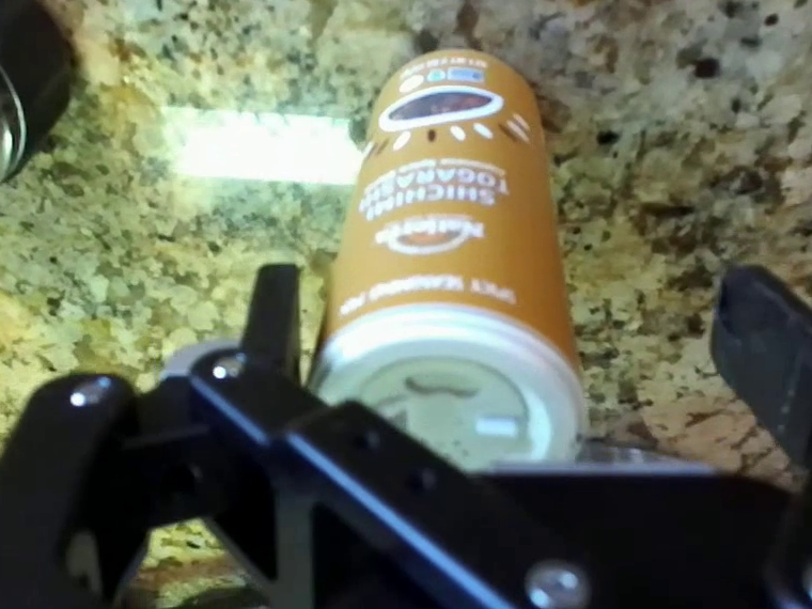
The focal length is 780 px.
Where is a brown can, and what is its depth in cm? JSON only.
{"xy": [449, 333], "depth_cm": 12.8}
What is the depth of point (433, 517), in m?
0.08
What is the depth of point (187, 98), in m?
0.23
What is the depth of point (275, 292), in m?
0.14
